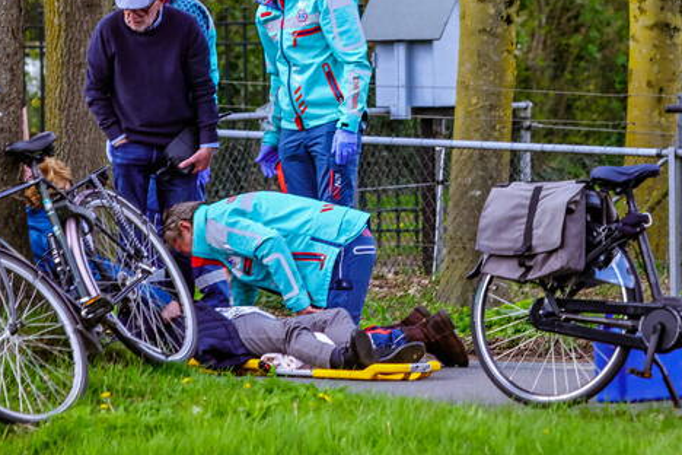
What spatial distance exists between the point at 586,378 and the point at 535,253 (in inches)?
25.1

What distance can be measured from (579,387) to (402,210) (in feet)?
47.1

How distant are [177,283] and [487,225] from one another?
5.90 feet

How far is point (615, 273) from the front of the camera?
15.0 meters

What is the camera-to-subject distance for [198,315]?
17.2 m

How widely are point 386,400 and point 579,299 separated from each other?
3.17 feet

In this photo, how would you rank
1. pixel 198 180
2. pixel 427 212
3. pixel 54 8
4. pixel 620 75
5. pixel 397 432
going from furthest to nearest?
pixel 620 75 → pixel 427 212 → pixel 54 8 → pixel 198 180 → pixel 397 432

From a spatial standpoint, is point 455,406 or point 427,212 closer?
point 455,406

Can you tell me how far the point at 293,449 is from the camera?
42.3ft

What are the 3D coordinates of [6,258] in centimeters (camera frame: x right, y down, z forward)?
(-141, 13, 1503)

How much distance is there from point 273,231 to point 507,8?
6.14 metres

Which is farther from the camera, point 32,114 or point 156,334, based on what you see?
point 32,114

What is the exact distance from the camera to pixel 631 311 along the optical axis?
1470 centimetres

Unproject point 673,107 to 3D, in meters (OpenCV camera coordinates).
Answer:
(1.40, -0.50, 14.93)

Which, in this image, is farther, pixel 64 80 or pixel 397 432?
pixel 64 80

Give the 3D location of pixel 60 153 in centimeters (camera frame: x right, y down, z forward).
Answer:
(-187, -49, 2377)

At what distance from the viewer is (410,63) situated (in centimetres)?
3129

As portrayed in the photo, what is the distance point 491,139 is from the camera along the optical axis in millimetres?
23933

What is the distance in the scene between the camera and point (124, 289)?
1598cm

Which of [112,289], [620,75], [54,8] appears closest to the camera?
[112,289]

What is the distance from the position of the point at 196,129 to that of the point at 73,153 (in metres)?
5.16

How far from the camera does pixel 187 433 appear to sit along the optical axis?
13.5m

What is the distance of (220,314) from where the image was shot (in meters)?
17.3
